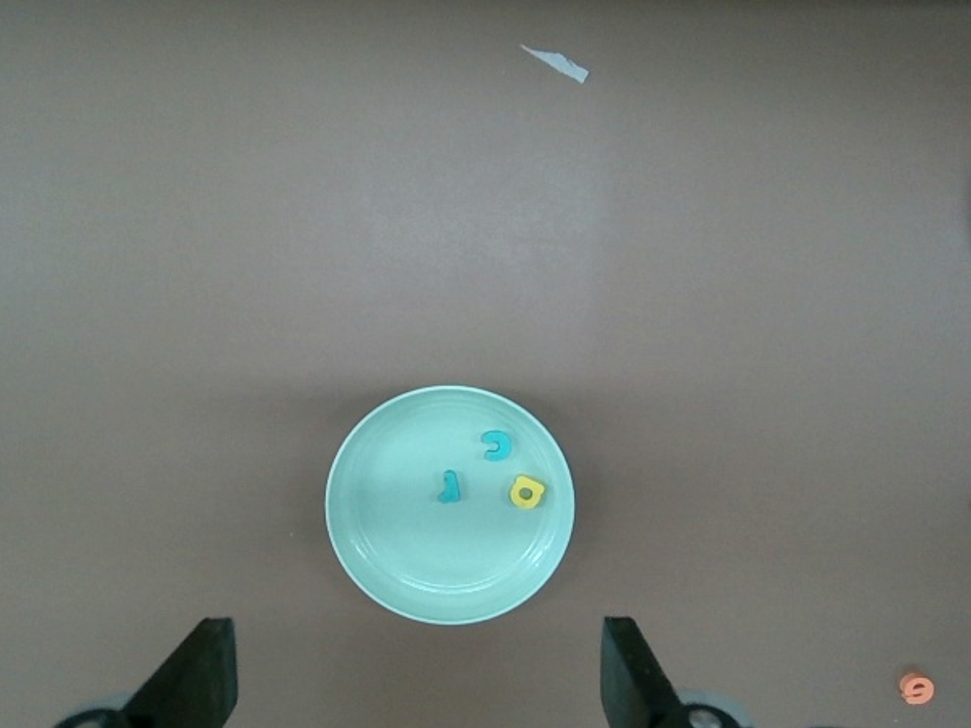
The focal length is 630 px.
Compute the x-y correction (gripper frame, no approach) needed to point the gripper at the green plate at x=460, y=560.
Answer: right: 1.0 cm, then down: 10.7 cm
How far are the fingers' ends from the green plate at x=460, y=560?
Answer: ~36.4 cm
